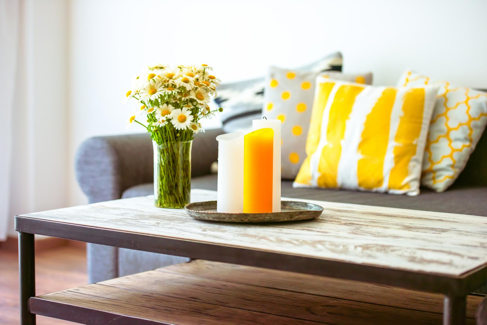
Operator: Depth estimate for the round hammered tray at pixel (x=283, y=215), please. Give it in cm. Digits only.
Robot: 164.5
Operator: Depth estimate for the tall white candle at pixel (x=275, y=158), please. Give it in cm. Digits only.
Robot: 169.9
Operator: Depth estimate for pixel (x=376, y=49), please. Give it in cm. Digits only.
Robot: 284.1
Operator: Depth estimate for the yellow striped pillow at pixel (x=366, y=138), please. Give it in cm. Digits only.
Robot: 232.6
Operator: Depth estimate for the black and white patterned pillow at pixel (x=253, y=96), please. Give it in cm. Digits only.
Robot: 285.9
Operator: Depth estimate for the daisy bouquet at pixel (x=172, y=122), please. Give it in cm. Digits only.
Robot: 182.4
